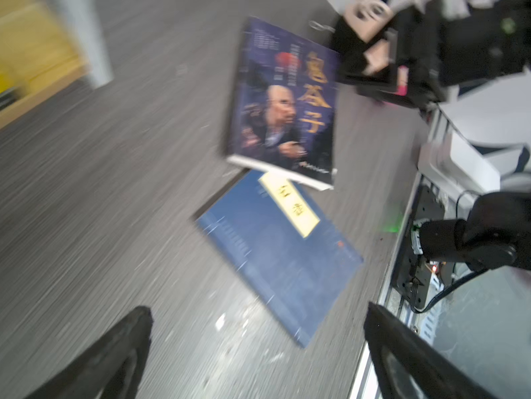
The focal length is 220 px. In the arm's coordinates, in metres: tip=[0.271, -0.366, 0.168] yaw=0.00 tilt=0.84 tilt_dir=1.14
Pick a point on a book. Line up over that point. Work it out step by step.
Book: pixel (267, 226)
Going straight down, the gripper lands at: (193, 285)
Error right in the picture ≈ 0.079 m
Error up in the picture ≈ 0.059 m
Picture right, in the arm's axes = (cos(yaw), sin(yaw)) = (cos(0.00), sin(0.00)) = (1.000, 0.000)
Picture up, in the arm's axes = (-sin(yaw), cos(yaw)) = (0.000, 1.000)
Move = error right × picture right + error up × picture up = 0.079 × (1.000, 0.000) + 0.059 × (0.000, 1.000) = (0.079, 0.059) m
New position = tip + move = (0.271, -0.366) + (0.079, 0.059) = (0.350, -0.307) m
Distance to move = √(0.079² + 0.059²) = 0.099 m
Lined up to begin with (within 0.02 m)? 0.099 ≥ 0.02, so no
